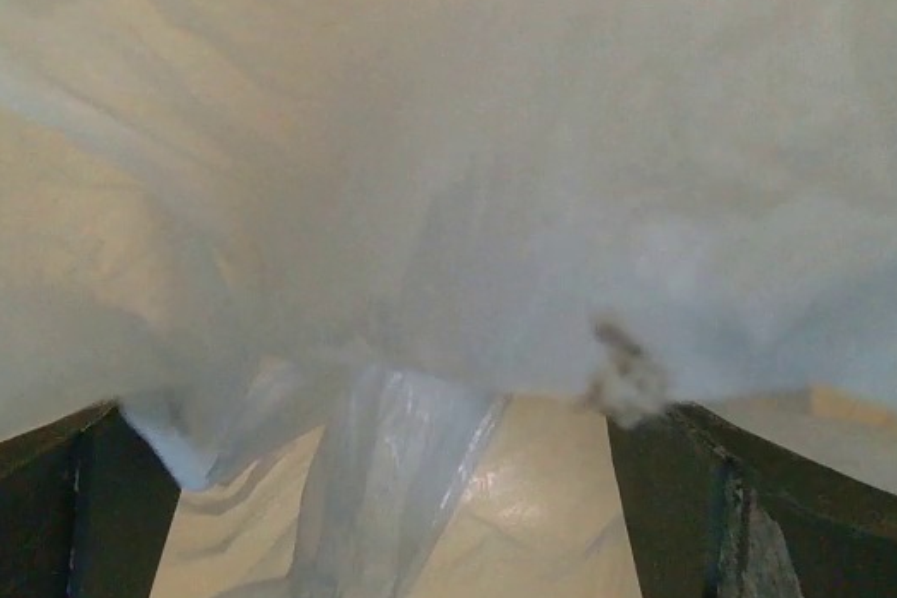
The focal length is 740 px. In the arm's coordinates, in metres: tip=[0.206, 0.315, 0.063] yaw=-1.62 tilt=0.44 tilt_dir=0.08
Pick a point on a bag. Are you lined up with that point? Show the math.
Bag: pixel (392, 461)
Where the gripper would land: (405, 340)
Gap right in the image ≈ -0.002 m
Gap up in the image ≈ -0.026 m
Image right, in the arm's axes = (cos(yaw), sin(yaw)) = (cos(-1.62), sin(-1.62)) = (-0.049, -0.999)
Image up, in the arm's axes = (-sin(yaw), cos(yaw)) = (0.999, -0.049)
Move = gap right * image right + gap up * image up = -0.002 * (-0.049, -0.999) + (-0.026) * (0.999, -0.049) = (-0.026, 0.003) m
Goal = tip + move = (0.206, 0.315) + (-0.026, 0.003) = (0.180, 0.318) m
Length of the move = sqrt((-0.026)^2 + 0.003^2) = 0.026 m
Lined up (within 0.02 m)? 0.026 >= 0.02, so no
